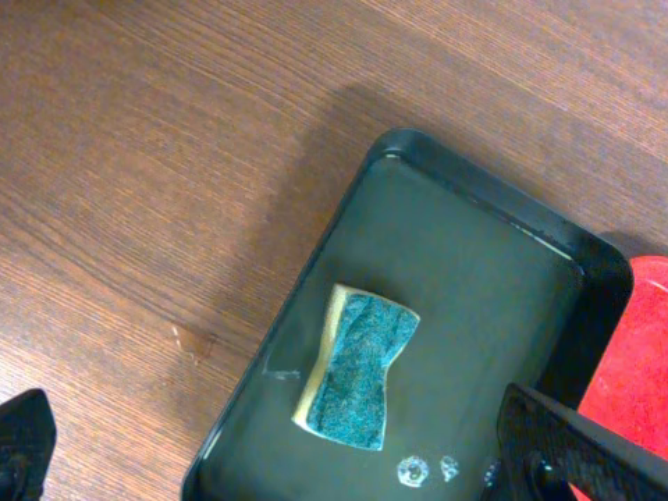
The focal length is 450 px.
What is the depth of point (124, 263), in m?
0.30
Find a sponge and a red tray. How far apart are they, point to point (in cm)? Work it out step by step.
Sponge: pixel (369, 324), depth ≈ 27.8 cm
Red tray: pixel (650, 398), depth ≈ 31.5 cm
Difference across the image ≈ 21.4 cm
Depth difference = 31.5 - 27.8 = 3.7 cm
Distance = sqrt(difference across the image^2 + depth difference^2) = sqrt(21.4^2 + 3.7^2) = 21.7 cm
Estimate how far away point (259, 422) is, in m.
0.29
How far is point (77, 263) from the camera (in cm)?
29.9
